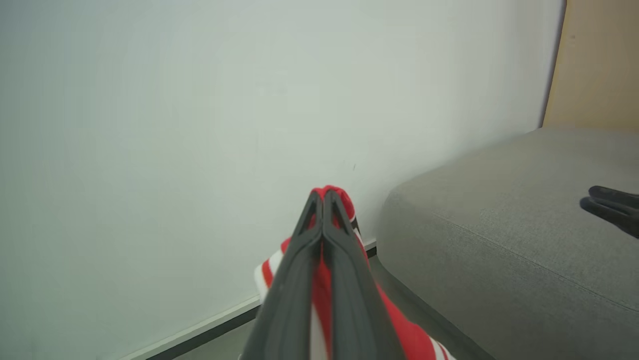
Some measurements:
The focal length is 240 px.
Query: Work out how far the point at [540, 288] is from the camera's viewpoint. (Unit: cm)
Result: 36.6 centimeters.
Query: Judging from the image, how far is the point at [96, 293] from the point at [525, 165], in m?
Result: 1.074 meters.
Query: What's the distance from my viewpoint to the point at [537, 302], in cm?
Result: 36.6 centimeters.
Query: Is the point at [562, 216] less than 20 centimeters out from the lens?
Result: No.
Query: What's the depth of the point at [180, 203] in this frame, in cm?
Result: 51.9 centimeters.
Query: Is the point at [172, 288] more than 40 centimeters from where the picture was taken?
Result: Yes.
